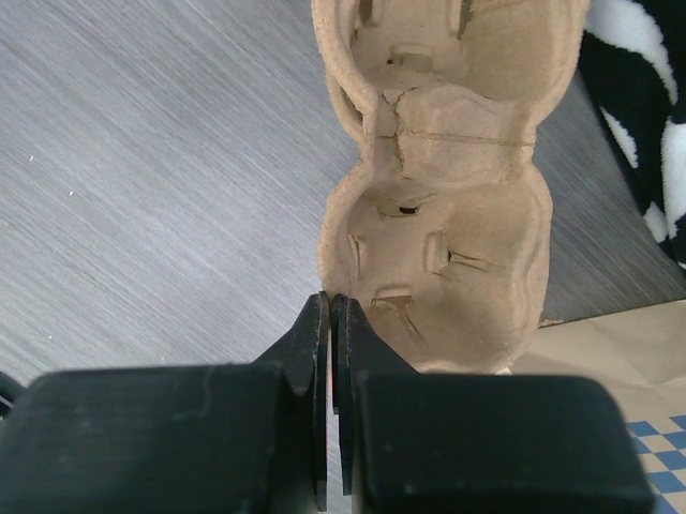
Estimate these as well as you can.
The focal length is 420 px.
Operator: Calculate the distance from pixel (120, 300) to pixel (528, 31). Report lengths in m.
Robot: 0.323 m.
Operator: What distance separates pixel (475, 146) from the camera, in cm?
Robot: 13.9 cm.
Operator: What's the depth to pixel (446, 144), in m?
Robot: 0.136 m.
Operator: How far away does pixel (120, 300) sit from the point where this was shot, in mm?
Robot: 328 mm.
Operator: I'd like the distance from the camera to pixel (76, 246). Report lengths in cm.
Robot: 31.6 cm.
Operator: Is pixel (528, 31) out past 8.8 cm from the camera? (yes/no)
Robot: Yes.
